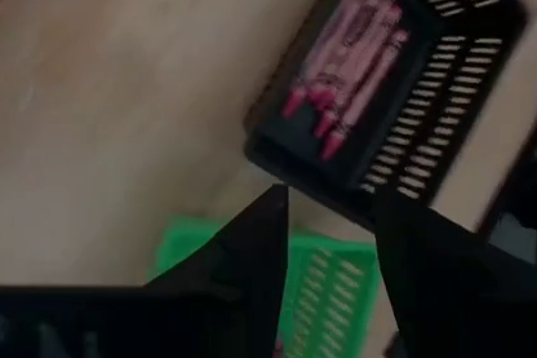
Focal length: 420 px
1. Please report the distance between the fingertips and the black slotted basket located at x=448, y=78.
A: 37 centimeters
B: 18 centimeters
B
